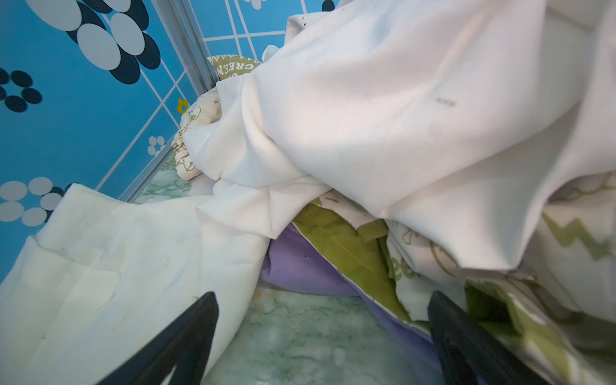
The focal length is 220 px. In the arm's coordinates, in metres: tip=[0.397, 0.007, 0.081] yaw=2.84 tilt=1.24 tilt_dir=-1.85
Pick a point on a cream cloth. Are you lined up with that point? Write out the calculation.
Cream cloth: pixel (566, 239)
Where the gripper would land, going straight down: (320, 340)
Error right in the image ≈ 0.078 m
Error up in the image ≈ 0.003 m
Image right, in the arm's axes = (cos(yaw), sin(yaw)) = (cos(2.84), sin(2.84)) = (-0.955, 0.297)
Image up, in the arm's axes = (-sin(yaw), cos(yaw)) = (-0.297, -0.955)
Move = error right · image right + error up · image up = 0.078 · (-0.955, 0.297) + 0.003 · (-0.297, -0.955) = (-0.075, 0.020) m
New position = tip + move = (0.397, 0.007) + (-0.075, 0.020) = (0.322, 0.027) m
Length of the move = √((-0.075)² + 0.020²) = 0.078 m
Lined up (within 0.02 m)? 0.078 ≥ 0.02, so no
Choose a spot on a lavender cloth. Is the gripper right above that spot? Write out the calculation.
Lavender cloth: pixel (300, 266)
Where the gripper would land, going straight down: (320, 340)
Error right in the image ≈ -0.012 m
Error up in the image ≈ 0.036 m
Image right, in the arm's axes = (cos(yaw), sin(yaw)) = (cos(2.84), sin(2.84)) = (-0.955, 0.297)
Image up, in the arm's axes = (-sin(yaw), cos(yaw)) = (-0.297, -0.955)
Move = error right · image right + error up · image up = -0.012 · (-0.955, 0.297) + 0.036 · (-0.297, -0.955) = (0.001, -0.038) m
New position = tip + move = (0.397, 0.007) + (0.001, -0.038) = (0.398, -0.031) m
Length of the move = √(0.001² + (-0.038)²) = 0.038 m
Lined up (within 0.02 m)? 0.038 ≥ 0.02, so no
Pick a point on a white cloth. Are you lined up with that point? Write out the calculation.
White cloth: pixel (399, 99)
Where the gripper would land, going straight down: (320, 340)
Error right in the image ≈ 0.037 m
Error up in the image ≈ 0.049 m
Image right, in the arm's axes = (cos(yaw), sin(yaw)) = (cos(2.84), sin(2.84)) = (-0.955, 0.297)
Image up, in the arm's axes = (-sin(yaw), cos(yaw)) = (-0.297, -0.955)
Move = error right · image right + error up · image up = 0.037 · (-0.955, 0.297) + 0.049 · (-0.297, -0.955) = (-0.050, -0.036) m
New position = tip + move = (0.397, 0.007) + (-0.050, -0.036) = (0.347, -0.029) m
Length of the move = √((-0.050)² + (-0.036)²) = 0.062 m
Lined up (within 0.02 m)? 0.062 ≥ 0.02, so no
